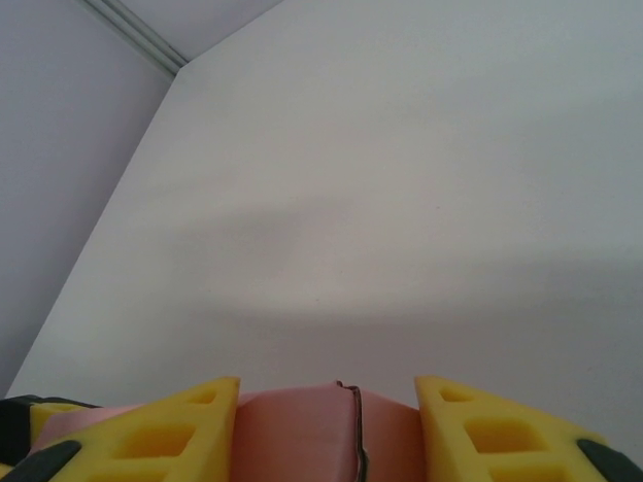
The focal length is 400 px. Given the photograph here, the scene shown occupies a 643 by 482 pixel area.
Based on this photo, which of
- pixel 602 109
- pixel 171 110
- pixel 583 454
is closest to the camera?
pixel 583 454

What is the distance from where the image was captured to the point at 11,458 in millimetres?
191

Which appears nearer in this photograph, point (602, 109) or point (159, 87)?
point (602, 109)

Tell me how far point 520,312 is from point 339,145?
0.18m

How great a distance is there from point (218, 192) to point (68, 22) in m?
0.49

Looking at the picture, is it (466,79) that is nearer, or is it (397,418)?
(397,418)

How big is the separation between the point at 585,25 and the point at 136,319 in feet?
1.30

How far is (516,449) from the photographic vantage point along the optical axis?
0.06m

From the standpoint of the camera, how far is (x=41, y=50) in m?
0.61

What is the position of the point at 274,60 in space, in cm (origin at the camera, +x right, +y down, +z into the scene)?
(-5.2, -20.1, 44.6)

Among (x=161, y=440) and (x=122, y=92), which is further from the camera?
(x=122, y=92)

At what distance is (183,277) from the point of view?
35.0cm

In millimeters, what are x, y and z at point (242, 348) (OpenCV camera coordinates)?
(-50, 69, 257)

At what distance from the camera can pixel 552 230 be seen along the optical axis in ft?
0.54

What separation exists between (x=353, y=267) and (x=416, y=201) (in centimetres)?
5.0

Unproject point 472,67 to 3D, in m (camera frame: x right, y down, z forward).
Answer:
(0.090, -0.104, 0.239)

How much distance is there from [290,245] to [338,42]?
0.21 metres

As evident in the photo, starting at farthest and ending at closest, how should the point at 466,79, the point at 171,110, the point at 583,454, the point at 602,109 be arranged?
the point at 171,110
the point at 466,79
the point at 602,109
the point at 583,454

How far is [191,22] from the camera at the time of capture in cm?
67.0

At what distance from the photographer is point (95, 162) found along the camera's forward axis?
65.5 cm

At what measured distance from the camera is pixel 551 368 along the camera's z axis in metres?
0.14

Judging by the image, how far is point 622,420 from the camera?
0.12 metres

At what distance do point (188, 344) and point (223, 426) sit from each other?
9.76 inches
